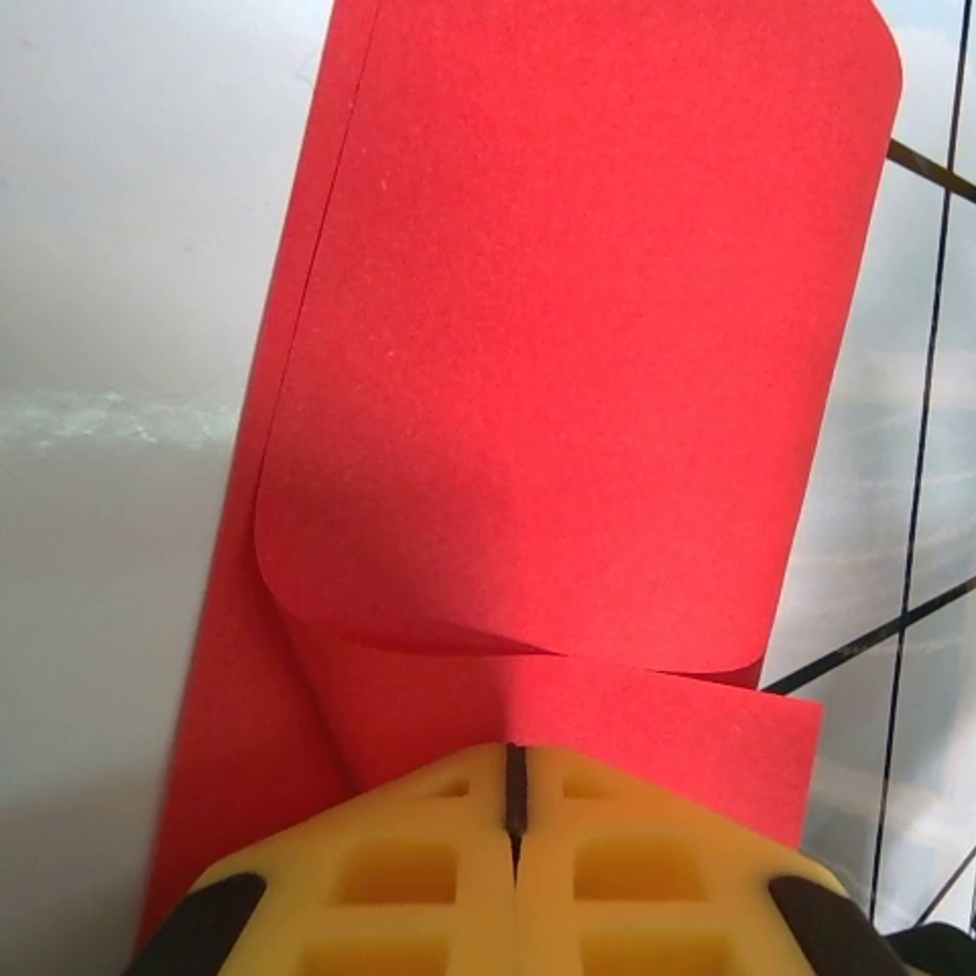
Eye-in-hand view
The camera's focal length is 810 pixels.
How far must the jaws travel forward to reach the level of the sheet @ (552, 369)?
Approximately 2.1 cm
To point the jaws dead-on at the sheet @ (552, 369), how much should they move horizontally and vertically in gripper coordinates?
0.4 cm to the right; 4.4 cm up
